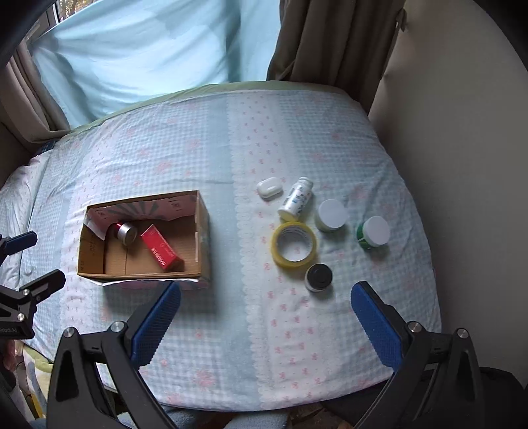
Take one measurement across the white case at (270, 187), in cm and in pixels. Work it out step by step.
Physical size ≈ 6.2 cm
Edge pixels: (258, 194), (281, 182)
Size in pixels = √((281 - 258)² + (194 - 182)²) = 26 px
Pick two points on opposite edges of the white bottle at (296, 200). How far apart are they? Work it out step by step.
Physical size ≈ 4.3 cm
Edge pixels: (288, 195), (305, 206)
Size in pixels = √((305 - 288)² + (206 - 195)²) = 20 px
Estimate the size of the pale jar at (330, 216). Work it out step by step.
Physical size ≈ 7.1 cm
Edge pixels: (330, 199), (330, 232)
Size in pixels = 232 - 199 = 33 px
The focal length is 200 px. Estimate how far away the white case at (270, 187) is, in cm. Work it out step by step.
Distance from the camera = focal length × physical size / size in pixels = 200 × 6.2 / 26 = 47.7 cm
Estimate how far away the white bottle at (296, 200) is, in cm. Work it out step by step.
Distance from the camera = focal length × physical size / size in pixels = 200 × 4.3 / 20 = 43.0 cm
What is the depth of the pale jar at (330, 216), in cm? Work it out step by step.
Distance from the camera = focal length × physical size / size in pixels = 200 × 7.1 / 33 = 43.0 cm
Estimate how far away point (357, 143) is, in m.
0.54
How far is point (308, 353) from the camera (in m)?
0.34
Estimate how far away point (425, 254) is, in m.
0.42
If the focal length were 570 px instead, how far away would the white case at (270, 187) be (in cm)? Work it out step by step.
Distance from the camera = focal length × physical size / size in pixels = 570 × 6.2 / 26 = 135.9 cm
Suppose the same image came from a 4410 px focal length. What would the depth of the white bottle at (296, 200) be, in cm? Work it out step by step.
Distance from the camera = focal length × physical size / size in pixels = 4410 × 4.3 / 20 = 948.1 cm
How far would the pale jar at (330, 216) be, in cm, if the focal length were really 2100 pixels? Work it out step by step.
Distance from the camera = focal length × physical size / size in pixels = 2100 × 7.1 / 33 = 451.8 cm
